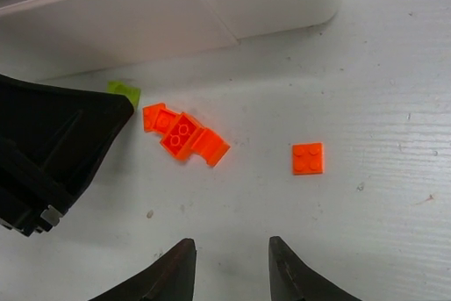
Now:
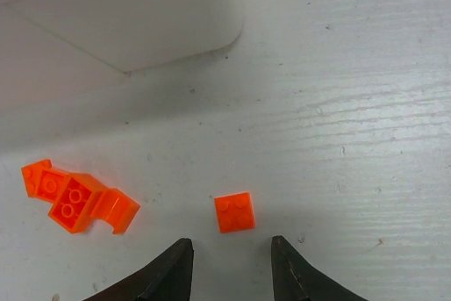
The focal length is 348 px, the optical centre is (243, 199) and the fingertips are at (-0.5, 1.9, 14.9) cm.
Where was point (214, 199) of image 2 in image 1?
[292, 146]
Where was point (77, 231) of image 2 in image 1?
[179, 158]
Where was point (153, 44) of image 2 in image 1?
[266, 14]
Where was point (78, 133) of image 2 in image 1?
[190, 85]
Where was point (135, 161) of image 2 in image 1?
[232, 110]
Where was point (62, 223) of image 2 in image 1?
[169, 150]
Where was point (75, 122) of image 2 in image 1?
[190, 75]
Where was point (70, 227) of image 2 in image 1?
[175, 154]
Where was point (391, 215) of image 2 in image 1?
[444, 175]
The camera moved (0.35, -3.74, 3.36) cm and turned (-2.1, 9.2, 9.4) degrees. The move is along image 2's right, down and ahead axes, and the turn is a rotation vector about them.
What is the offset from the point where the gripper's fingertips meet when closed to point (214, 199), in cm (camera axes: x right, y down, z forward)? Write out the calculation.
In image 1: (292, 146)
Lens distortion: small
Corrected for the turn = (292, 146) rotated by (2.1, -9.2, -9.4) degrees = (226, 131)
Shift in y = 131 − 199 = -68 px
Pixels from centre = 131 − 199 = -68 px
Depth = (focal length × move down − pixels from centre × move ahead) / shift = (348 × (-3.74) − (-68) × 3.36) / (-68) = (-1301.52 − (-228.48)) / (-68) = -1073.04 / (-68) = 15.8 cm
Right of the camera = (x − centre x) × depth / focal length = (214 − 243) × 15.8 / 348 = -1.3 cm
Down from the camera = (y − centre y) × depth / focal length = (199 − 199) × 15.8 / 348 = 0.0 cm
Offset = (right, down, depth) − fingertips = (-1.3, 0.0, 15.8) − (-0.5, 1.9, 14.9) = (-0.8, -1.9, 0.9) cm
Would closing now pinch that exact spot? no
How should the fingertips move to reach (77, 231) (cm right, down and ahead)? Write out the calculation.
In image 1: (179, 158)
Lens distortion: small
Corrected for the turn = (179, 158) rotated by (2.1, -9.2, -9.4) degrees = (111, 159)
Shift in y = 159 − 231 = -72 px
Pixels from centre = 159 − 199 = -40 px
Depth = (focal length × move down − pixels from centre × move ahead) / shift = (348 × (-3.74) − (-40) × 3.36) / (-72) = (-1301.52 − (-134.4)) / (-72) = -1167.12 / (-72) = 16.2 cm
Right of the camera = (x − centre x) × depth / focal length = (77 − 243) × 16.2 / 348 = -7.7 cm
Down from the camera = (y − centre y) × depth / focal length = (231 − 199) × 16.2 / 348 = 1.5 cm
Offset = (right, down, depth) − fingertips = (-7.7, 1.5, 16.2) − (-0.5, 1.9, 14.9) = (-7.2, -0.4, 1.3) cm
Would closing now pinch that exact spot? no
